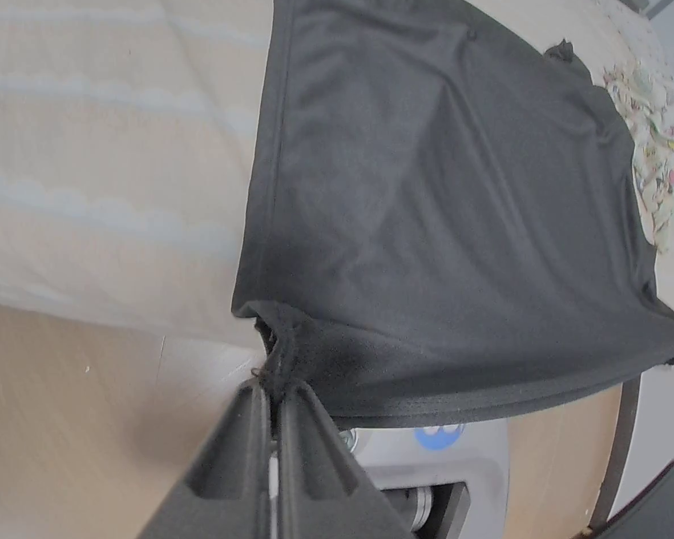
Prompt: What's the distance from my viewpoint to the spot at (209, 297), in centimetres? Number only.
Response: 16

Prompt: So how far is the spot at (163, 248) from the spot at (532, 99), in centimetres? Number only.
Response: 39

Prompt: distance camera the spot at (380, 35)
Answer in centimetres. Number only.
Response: 20

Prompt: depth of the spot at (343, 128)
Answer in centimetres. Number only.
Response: 18

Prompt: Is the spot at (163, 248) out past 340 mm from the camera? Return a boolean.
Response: false

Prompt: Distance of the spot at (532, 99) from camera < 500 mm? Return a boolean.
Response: true

